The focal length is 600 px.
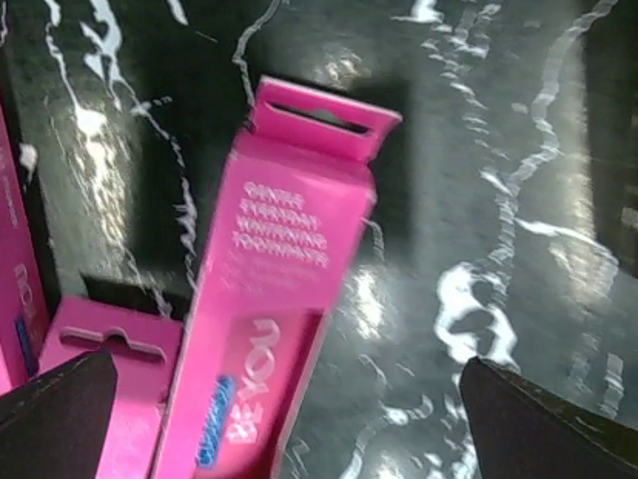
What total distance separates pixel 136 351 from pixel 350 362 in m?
0.072

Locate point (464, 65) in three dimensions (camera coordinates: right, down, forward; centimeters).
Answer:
(4.1, -4.9, 17.6)

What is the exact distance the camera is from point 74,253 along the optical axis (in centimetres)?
18.2

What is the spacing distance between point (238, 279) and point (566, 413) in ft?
0.279

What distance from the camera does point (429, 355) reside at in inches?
8.10

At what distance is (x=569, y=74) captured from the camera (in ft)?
0.591

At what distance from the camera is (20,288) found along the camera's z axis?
0.168 m

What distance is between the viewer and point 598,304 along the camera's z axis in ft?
0.676

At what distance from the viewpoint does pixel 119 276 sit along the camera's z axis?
18.5cm

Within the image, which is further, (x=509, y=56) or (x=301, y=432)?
(x=301, y=432)

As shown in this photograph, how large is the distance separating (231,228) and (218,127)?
38 mm

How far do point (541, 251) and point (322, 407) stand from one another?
0.296ft

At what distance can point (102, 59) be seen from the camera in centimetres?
16.6

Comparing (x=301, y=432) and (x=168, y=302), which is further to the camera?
(x=301, y=432)

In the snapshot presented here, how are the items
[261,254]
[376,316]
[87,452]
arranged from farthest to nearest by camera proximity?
[376,316], [261,254], [87,452]

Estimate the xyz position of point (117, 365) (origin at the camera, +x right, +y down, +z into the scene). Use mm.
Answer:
(-57, 36, 167)

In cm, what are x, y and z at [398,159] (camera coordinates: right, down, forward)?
(2.3, -2.3, 18.3)

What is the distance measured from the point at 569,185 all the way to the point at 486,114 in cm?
3.6

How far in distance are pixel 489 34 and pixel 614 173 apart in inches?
2.35

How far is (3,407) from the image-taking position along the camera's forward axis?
0.327 ft

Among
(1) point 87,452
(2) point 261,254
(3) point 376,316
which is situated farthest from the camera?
(3) point 376,316

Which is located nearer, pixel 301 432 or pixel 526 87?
pixel 526 87

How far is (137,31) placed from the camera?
0.540 ft
